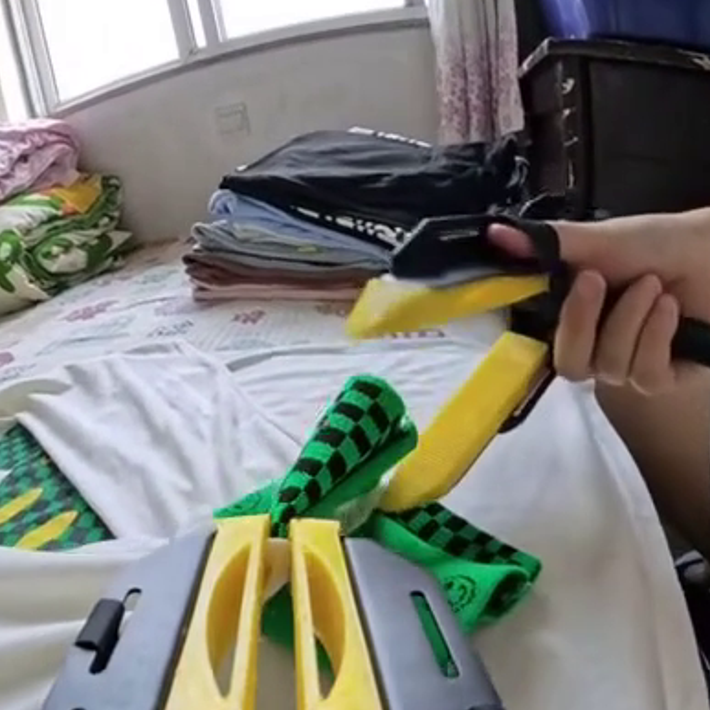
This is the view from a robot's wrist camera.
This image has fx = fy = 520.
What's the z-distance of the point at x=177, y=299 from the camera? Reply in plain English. Around 49.1 inches.
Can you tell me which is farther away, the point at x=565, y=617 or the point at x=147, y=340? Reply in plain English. That's the point at x=147, y=340.
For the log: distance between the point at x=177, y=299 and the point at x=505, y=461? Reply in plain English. Straight line: 39.5 inches.
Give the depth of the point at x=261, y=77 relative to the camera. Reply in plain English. Maybe 78.1 inches.
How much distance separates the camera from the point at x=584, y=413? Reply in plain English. It's about 21.1 inches away.
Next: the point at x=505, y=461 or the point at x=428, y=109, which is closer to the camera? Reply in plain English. Looks like the point at x=505, y=461.
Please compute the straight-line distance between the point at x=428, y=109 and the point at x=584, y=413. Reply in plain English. It comes to 68.0 inches.
